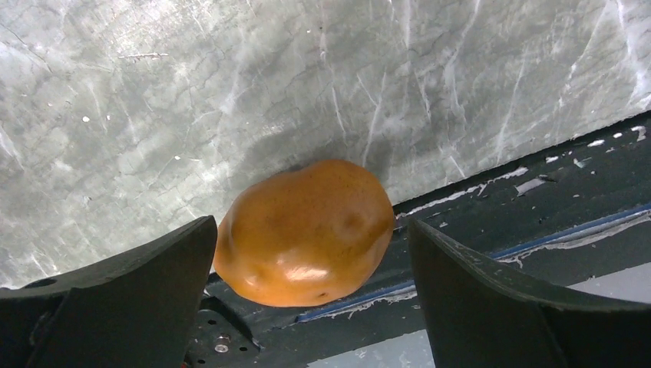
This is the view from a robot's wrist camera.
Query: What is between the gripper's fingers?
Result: A lumpy, shiny orange-brown object
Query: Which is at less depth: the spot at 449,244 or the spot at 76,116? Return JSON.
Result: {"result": "spot at 449,244"}
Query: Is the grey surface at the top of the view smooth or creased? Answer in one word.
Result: Creased
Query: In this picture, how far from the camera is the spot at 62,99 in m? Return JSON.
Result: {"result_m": 0.152}
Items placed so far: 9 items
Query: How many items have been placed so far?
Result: 9 items
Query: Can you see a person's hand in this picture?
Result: No, there is no hand in view.
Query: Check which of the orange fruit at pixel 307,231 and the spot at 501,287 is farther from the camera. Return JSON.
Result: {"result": "orange fruit at pixel 307,231"}
